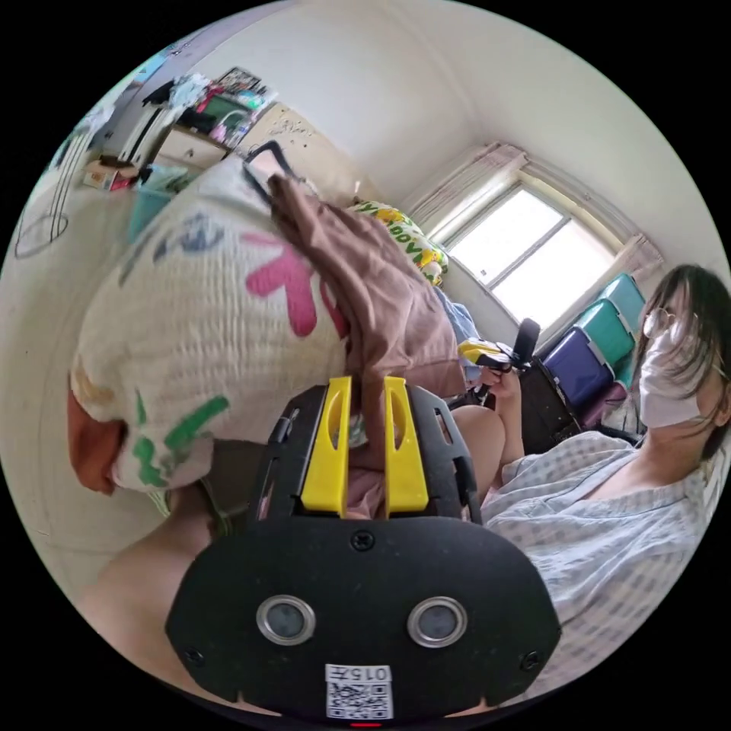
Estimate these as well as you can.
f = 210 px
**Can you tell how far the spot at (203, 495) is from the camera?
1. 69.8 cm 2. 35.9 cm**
2.

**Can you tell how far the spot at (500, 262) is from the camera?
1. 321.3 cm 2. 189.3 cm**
2.

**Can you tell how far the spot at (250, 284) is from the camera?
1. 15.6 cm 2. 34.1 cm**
1.

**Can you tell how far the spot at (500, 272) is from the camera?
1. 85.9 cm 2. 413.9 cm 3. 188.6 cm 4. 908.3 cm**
3.

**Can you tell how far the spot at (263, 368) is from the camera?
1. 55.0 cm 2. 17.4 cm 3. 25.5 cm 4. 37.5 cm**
2.

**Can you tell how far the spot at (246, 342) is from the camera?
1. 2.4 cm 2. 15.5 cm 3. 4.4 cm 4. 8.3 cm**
2.

